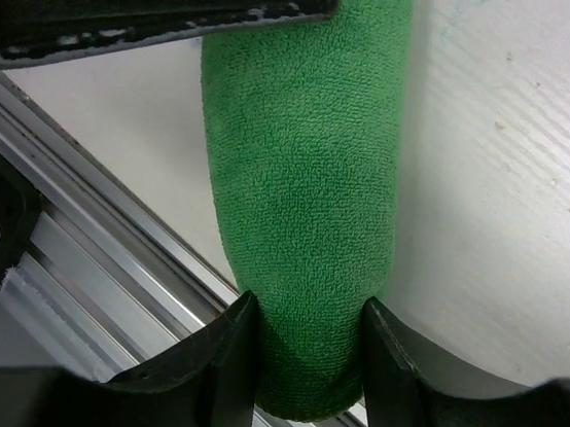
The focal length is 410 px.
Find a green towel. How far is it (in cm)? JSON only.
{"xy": [306, 154], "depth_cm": 12.1}
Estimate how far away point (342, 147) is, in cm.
12.3
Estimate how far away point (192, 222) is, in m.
0.20
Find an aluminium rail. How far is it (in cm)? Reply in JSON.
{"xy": [101, 298], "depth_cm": 22.4}
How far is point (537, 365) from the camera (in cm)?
15.6
